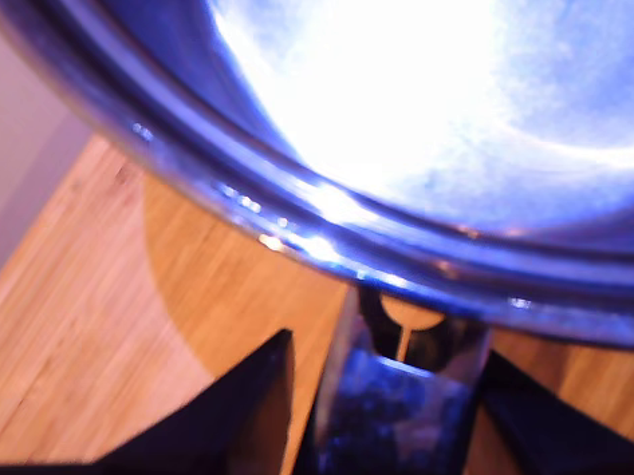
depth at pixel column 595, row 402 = 0.186 meters.
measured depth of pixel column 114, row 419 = 0.248 meters.
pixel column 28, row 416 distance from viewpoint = 0.257 meters.
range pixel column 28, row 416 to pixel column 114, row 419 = 0.038 meters.
